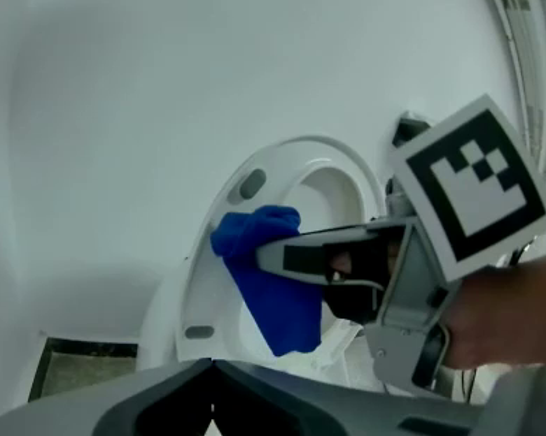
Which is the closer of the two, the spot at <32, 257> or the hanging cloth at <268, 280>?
hanging cloth at <268, 280>
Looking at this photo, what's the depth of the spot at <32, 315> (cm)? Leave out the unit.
31.9
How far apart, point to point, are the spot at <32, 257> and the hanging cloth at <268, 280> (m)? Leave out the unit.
0.602
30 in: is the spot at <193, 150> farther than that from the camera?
no
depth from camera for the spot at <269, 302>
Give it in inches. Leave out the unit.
6.7
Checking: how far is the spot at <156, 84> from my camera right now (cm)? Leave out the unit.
36.3
